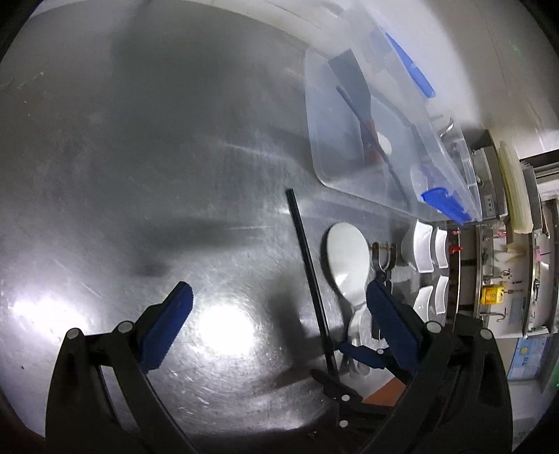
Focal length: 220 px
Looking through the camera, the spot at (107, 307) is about 0.107 m away.
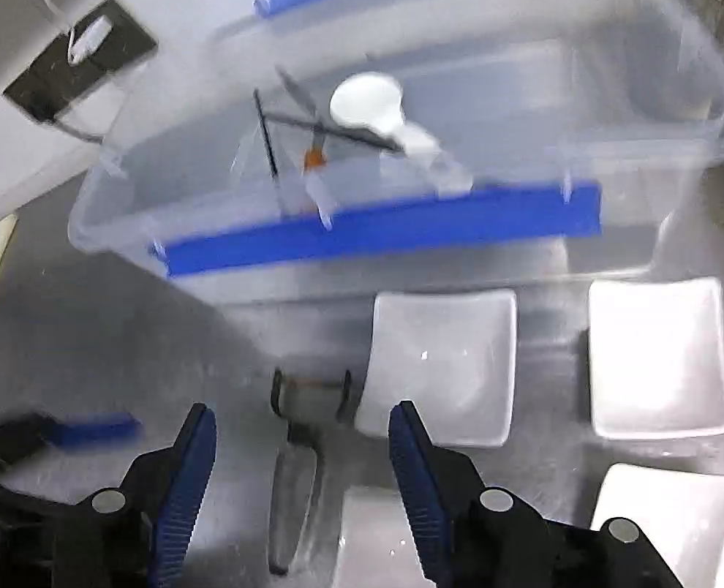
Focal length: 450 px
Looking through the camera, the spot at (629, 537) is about 0.069 m away.
